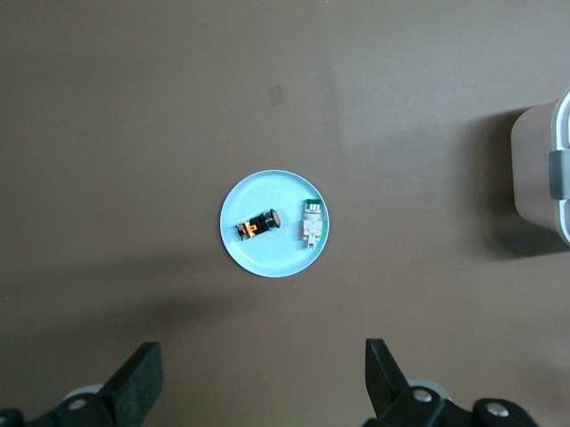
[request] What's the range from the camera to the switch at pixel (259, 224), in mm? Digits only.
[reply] 573
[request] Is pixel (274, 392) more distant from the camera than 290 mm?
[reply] yes
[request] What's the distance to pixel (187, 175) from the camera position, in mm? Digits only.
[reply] 590
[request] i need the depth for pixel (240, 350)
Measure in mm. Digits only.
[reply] 635
